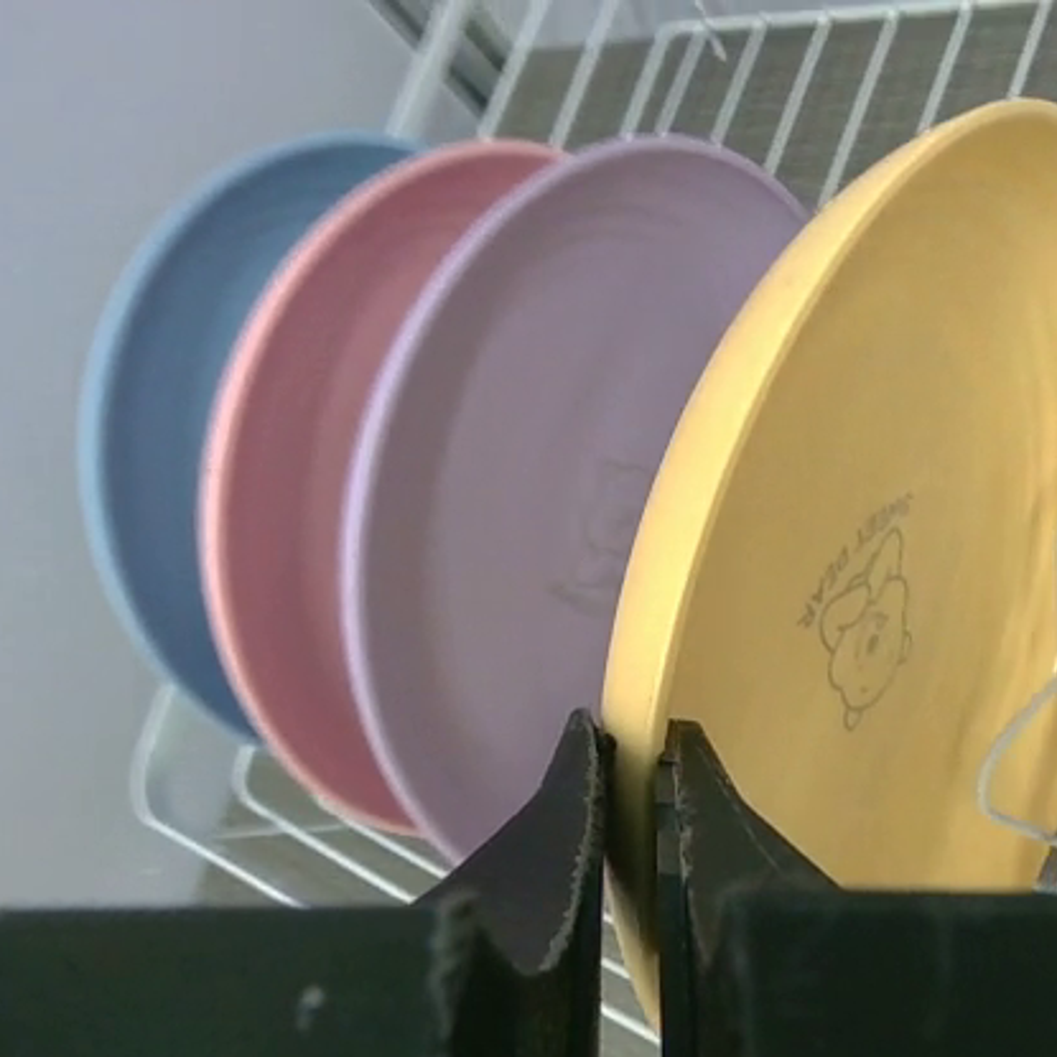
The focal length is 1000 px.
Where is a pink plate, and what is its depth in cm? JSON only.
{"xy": [334, 306], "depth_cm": 23.5}
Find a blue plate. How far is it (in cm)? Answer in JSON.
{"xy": [187, 294], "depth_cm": 26.5}
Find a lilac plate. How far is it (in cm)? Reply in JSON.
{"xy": [553, 345], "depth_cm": 24.1}
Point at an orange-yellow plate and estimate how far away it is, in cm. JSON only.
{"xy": [836, 599], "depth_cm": 18.2}
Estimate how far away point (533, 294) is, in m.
0.23
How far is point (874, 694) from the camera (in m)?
0.20
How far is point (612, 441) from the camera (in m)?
0.27
